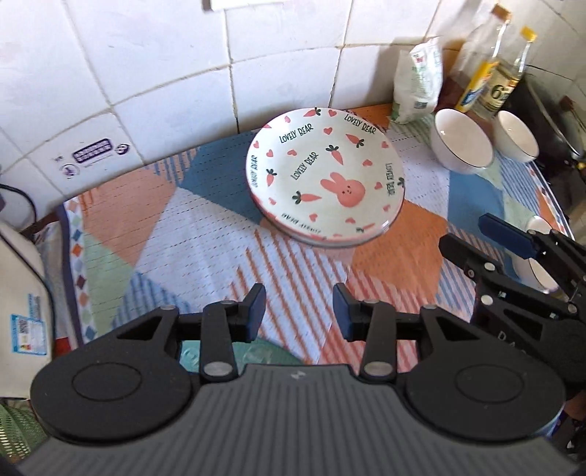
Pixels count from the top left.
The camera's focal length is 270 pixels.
For this image, is the camera closer to point (451,212) or not, when compared with point (86,288)? Answer yes or no.
=> no
Work out how far point (477,194) is from the camera's viewpoint. Answer in metres.
=> approx. 0.378 m
what is distance of point (206,228) to the camera
Answer in metres.
=> approx. 0.324 m
Which is the closer of the two, point (402,121) or point (381,60)?
=> point (381,60)
What's the distance from my viewpoint to point (525,208)? Answer in metres.
=> approx. 0.380 m
